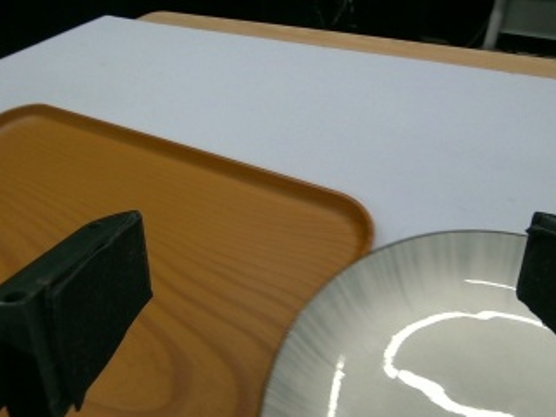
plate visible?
yes
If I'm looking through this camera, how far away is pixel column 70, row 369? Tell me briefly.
Looks like 63 millimetres.
